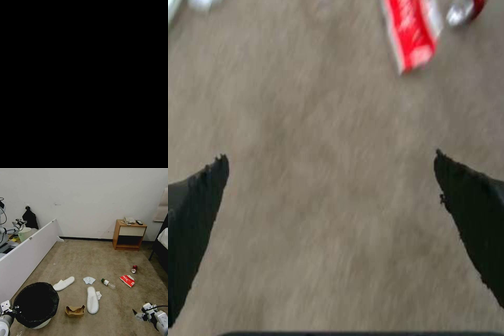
distance from the spot at pixel x=467, y=123 to the packet at x=412, y=30 is roughly 20.7 cm
The range from the camera to the spot at pixel x=367, y=86 is 51.0 cm.
The packet at x=412, y=30 appears at a camera distance of 56.4 cm.
